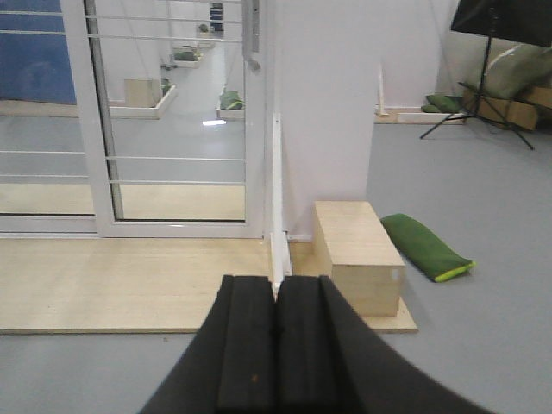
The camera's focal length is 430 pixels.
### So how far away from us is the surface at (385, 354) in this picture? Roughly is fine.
Approx. 4 in

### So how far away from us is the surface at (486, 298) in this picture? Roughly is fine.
Approx. 63 in

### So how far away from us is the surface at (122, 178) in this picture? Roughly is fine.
Approx. 70 in

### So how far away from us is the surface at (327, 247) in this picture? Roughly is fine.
Approx. 58 in

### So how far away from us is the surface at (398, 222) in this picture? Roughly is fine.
Approx. 78 in

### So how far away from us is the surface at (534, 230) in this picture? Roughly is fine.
Approx. 83 in

